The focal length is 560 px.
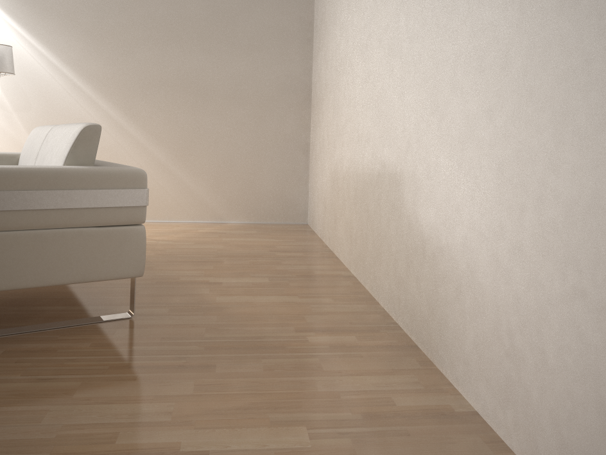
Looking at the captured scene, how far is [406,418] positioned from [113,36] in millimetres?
3976

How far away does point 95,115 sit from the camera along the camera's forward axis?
4498mm

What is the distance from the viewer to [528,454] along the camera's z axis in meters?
1.30

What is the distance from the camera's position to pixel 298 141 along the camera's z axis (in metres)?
4.73

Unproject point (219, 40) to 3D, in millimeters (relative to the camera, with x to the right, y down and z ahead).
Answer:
(-696, -1553, 4522)

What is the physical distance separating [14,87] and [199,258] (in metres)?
2.39

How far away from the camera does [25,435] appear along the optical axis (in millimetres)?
1370

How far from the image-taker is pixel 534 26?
3.90 feet

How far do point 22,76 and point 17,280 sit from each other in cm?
316

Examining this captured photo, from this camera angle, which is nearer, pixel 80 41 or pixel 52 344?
pixel 52 344

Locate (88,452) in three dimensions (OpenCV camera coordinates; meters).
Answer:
(-0.47, 0.48, 1.31)

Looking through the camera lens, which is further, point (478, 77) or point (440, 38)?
point (440, 38)

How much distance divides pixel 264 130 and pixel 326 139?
3.03 ft

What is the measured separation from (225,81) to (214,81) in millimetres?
85

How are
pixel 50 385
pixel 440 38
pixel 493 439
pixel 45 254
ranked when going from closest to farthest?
pixel 493 439 → pixel 50 385 → pixel 440 38 → pixel 45 254

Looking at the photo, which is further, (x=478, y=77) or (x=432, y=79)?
(x=432, y=79)

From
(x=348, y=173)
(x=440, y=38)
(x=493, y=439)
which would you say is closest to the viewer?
(x=493, y=439)

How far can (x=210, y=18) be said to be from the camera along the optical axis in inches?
177

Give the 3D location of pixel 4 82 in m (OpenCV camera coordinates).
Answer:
(-2.38, -1.15, 4.38)

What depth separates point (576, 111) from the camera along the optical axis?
1.06m

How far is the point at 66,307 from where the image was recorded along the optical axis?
2.33 meters

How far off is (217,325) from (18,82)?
10.9 ft

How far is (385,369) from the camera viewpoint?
1808 millimetres
